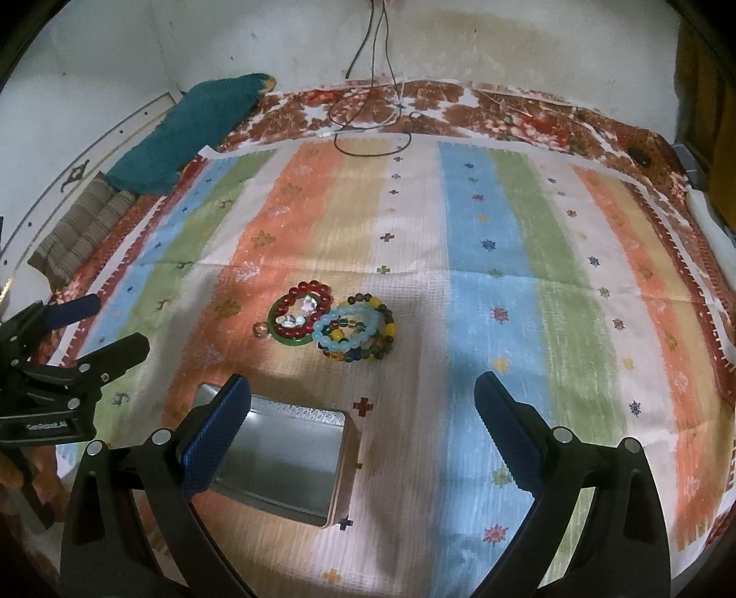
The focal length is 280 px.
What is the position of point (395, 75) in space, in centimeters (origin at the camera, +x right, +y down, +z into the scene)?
(9.4, -75.2, 71.8)

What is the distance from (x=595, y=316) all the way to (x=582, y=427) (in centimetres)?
15.2

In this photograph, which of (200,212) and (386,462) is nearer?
(386,462)

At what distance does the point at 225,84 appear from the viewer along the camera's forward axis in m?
0.71

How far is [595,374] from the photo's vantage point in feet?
0.78

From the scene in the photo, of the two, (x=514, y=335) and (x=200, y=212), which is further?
(x=200, y=212)

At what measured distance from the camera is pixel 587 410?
218 mm

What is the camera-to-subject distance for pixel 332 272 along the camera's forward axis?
1.182ft

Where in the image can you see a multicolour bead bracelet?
[368,350]

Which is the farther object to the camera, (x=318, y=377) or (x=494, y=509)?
(x=318, y=377)

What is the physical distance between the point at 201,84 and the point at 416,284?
3.877 ft

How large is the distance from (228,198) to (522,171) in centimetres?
60.9

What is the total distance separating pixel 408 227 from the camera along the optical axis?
39.5cm

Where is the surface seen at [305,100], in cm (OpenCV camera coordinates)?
(-20.4, -66.8, 75.2)

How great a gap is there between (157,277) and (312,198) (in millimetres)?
313

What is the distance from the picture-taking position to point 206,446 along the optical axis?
0.07m

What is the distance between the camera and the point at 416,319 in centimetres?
30.9

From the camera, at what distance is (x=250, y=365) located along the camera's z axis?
29.3cm
